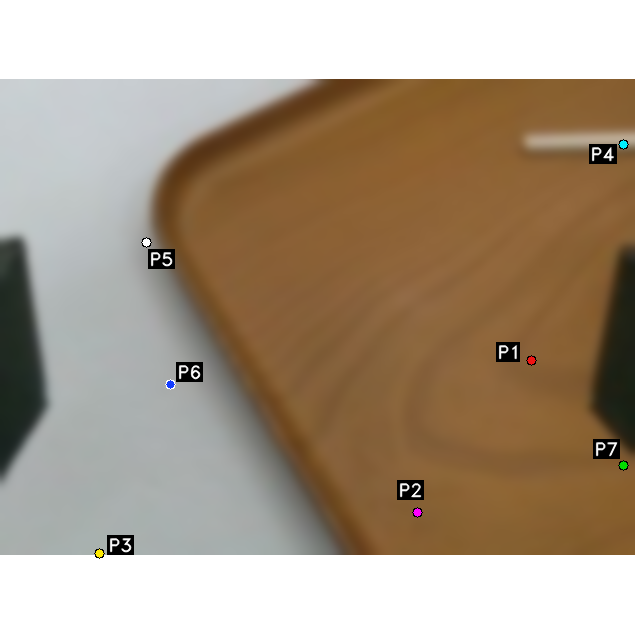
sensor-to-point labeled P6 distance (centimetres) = 23
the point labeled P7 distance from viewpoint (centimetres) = 22
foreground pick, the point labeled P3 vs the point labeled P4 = point labeled P3
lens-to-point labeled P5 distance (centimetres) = 25
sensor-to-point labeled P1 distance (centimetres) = 23
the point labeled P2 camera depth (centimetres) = 21
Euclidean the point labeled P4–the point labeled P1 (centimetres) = 10
